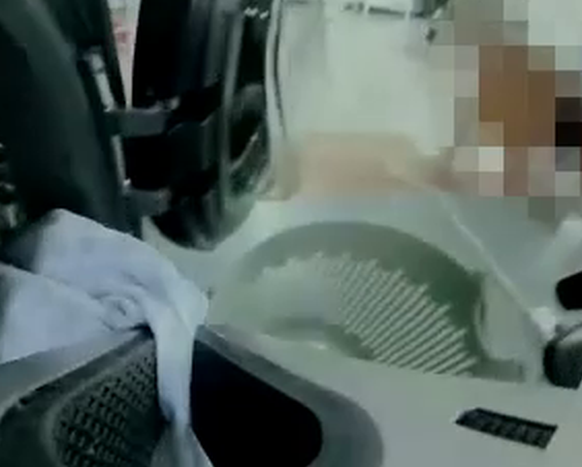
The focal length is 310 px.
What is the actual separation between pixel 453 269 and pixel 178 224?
351 mm

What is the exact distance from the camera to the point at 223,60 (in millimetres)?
177

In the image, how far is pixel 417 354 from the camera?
49.5cm

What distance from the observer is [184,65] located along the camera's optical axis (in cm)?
15.5

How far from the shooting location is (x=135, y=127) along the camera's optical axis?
0.511ft

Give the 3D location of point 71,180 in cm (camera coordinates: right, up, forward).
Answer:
(-10.9, 2.4, 12.9)

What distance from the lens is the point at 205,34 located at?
0.497 feet

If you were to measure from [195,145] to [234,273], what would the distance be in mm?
183

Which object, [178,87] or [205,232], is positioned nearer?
[178,87]

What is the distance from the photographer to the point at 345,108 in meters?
1.896

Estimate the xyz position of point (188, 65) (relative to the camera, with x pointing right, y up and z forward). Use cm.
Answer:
(-5.3, 9.7, 15.6)

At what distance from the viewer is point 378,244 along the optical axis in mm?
450

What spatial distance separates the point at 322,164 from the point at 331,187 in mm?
157

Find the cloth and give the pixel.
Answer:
(110,277)

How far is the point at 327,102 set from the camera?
6.406 ft

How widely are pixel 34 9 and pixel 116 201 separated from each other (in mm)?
136

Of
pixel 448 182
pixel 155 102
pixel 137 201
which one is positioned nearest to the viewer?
pixel 155 102

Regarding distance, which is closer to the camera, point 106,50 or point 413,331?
point 106,50
